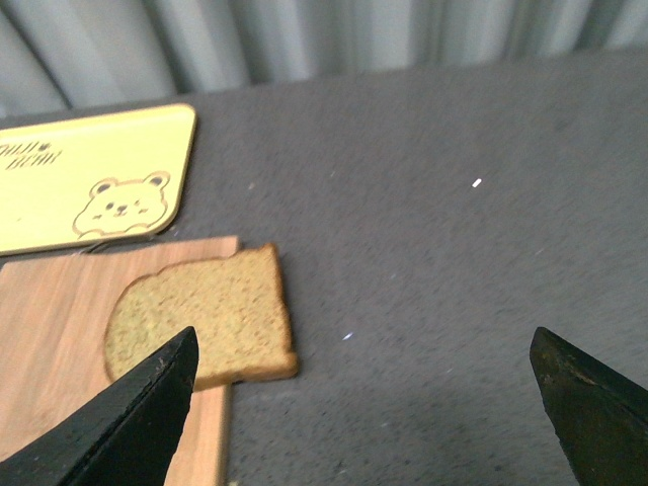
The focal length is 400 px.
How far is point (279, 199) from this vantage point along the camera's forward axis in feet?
1.41

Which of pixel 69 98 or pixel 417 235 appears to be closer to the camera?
pixel 417 235

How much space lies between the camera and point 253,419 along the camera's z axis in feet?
0.96

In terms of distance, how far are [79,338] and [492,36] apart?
1.979ft

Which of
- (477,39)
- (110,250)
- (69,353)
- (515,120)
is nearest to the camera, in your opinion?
(69,353)

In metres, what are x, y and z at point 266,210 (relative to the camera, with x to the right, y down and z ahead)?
(-0.060, -0.039, 0.422)

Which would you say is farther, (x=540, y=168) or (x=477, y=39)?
(x=477, y=39)

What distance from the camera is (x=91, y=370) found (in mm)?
316

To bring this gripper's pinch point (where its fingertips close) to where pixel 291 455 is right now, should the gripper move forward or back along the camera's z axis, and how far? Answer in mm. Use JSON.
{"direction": "forward", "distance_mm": 176}

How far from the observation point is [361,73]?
22.47 inches

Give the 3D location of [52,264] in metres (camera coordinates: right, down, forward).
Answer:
(-0.264, 0.016, 0.388)

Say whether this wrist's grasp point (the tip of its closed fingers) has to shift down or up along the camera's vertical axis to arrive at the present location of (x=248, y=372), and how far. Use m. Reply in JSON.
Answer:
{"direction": "down", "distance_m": 0.066}

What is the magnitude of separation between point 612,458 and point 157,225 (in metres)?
0.42

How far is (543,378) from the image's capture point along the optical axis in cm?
9.5

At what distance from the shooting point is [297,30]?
1.735ft

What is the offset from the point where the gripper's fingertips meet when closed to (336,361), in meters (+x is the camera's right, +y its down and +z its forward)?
(0.001, 0.066, 0.213)

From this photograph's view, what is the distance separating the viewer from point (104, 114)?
577 millimetres

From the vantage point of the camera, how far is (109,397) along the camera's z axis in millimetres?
73

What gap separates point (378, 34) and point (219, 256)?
38.3cm

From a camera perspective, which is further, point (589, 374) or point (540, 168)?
point (540, 168)

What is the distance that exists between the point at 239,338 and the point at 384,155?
0.27 meters

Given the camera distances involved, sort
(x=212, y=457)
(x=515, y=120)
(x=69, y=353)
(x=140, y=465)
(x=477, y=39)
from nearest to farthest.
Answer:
(x=140, y=465), (x=212, y=457), (x=69, y=353), (x=515, y=120), (x=477, y=39)

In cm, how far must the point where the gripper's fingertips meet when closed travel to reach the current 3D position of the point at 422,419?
21.4

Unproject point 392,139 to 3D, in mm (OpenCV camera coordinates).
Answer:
(79, -127, 472)

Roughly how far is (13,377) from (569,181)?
528 mm

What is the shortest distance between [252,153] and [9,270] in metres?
0.28

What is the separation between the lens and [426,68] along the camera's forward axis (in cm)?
55.9
